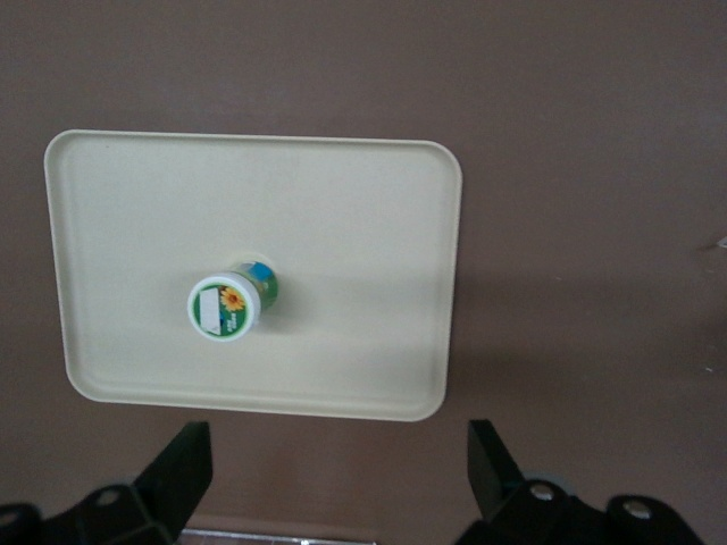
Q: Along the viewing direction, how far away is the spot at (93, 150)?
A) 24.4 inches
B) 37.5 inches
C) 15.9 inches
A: C) 15.9 inches
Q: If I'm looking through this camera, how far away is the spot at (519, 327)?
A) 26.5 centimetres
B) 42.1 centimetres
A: B) 42.1 centimetres
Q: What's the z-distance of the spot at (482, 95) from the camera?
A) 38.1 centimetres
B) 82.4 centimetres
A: A) 38.1 centimetres
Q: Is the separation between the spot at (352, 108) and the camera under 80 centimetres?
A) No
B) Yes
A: B) Yes
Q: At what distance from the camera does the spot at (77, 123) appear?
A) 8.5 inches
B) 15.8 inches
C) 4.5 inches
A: B) 15.8 inches
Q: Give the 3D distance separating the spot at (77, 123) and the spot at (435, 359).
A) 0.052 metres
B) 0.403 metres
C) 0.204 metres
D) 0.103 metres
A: B) 0.403 metres
